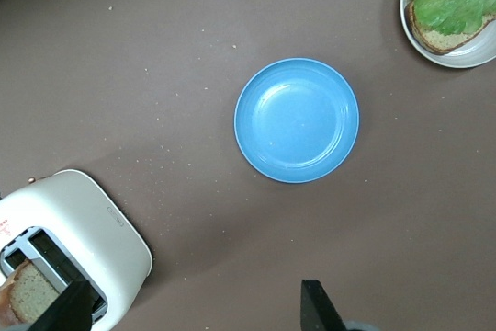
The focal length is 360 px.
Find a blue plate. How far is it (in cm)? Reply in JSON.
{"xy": [297, 116], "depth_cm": 57.8}
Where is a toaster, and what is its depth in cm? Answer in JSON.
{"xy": [61, 222], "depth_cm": 45.2}
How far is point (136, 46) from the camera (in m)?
0.57
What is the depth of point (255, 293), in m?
0.62
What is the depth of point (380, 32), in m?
0.57
